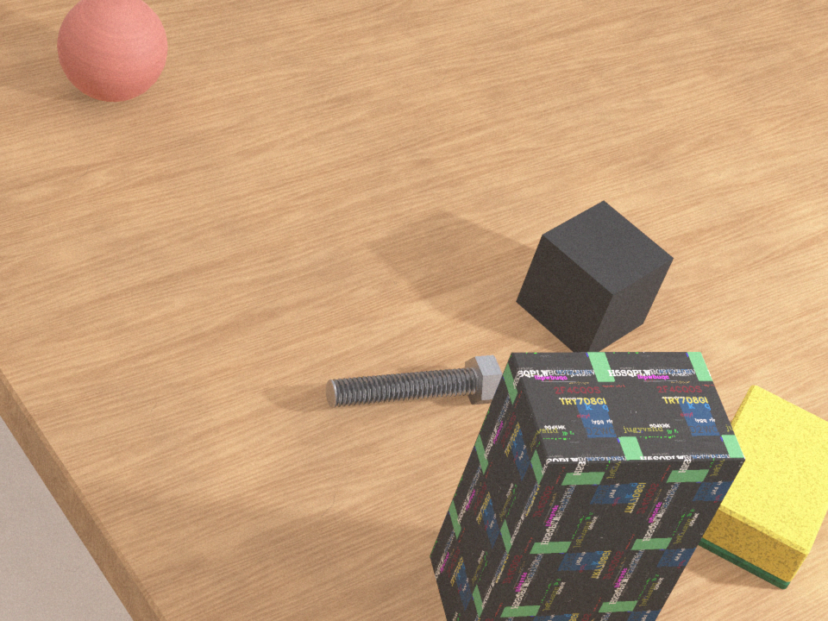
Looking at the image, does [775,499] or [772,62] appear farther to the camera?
[772,62]

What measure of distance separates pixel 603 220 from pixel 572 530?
290mm

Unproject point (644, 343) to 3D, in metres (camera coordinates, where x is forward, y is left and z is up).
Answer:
(1.134, -0.138, -0.020)

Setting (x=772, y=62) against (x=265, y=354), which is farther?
(x=772, y=62)

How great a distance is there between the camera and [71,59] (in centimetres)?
113.3

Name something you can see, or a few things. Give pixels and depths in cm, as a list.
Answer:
- bolt [420,385]: 104.4 cm
- ball [112,48]: 112.4 cm

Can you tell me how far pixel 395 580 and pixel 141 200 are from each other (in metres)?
0.294

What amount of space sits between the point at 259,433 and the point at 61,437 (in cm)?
10.5

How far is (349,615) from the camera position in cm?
94.6

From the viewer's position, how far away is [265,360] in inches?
41.42

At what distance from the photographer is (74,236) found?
3.556 feet

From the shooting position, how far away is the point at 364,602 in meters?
0.954

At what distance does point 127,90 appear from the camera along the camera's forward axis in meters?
1.143

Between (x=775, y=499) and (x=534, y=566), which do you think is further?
(x=775, y=499)

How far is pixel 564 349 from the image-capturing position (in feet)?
3.656

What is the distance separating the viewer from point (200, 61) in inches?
48.02

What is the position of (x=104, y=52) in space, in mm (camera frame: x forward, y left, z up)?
(1124, 183, 153)

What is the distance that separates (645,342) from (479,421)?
13.4cm
